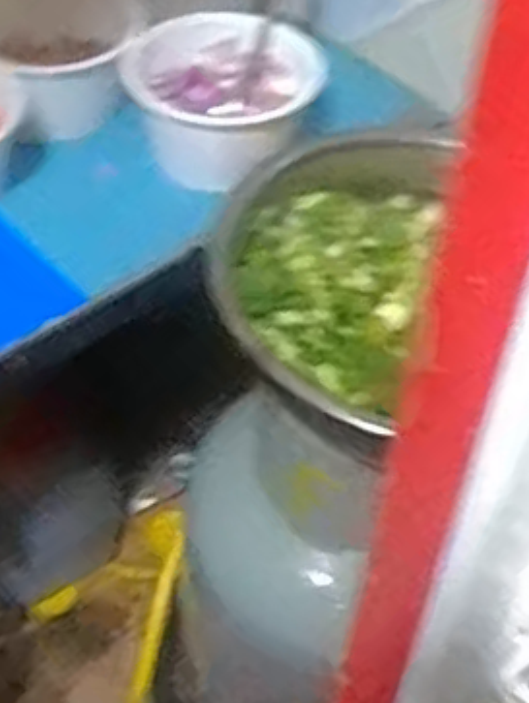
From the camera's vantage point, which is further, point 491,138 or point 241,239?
point 241,239

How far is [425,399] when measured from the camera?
1.266ft

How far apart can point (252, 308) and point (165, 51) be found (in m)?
0.28

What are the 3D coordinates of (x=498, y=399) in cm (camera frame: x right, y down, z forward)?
(7.5, 1.5, 36.2)

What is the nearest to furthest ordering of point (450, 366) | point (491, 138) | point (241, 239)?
point (491, 138)
point (450, 366)
point (241, 239)

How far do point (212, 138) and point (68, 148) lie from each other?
13.1 centimetres

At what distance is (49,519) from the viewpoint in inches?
60.12

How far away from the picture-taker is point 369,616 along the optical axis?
496 millimetres

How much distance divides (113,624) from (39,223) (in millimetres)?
760

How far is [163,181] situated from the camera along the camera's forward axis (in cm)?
98.9

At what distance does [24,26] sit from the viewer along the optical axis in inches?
41.45

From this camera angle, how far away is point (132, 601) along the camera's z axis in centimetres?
158.7

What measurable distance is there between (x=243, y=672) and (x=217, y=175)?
0.56m

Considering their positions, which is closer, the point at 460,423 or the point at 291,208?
the point at 460,423

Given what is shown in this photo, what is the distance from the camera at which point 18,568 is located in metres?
1.55

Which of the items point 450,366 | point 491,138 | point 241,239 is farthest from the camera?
point 241,239

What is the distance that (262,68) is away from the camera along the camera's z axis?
39.93 inches

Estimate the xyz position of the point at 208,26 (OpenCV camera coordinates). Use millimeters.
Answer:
(-52, -308, 1007)

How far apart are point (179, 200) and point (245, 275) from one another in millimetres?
130

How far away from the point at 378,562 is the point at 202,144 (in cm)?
58.7

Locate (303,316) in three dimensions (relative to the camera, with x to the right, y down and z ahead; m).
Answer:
(0.031, -0.030, 0.903)

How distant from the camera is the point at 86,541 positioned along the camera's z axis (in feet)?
5.16
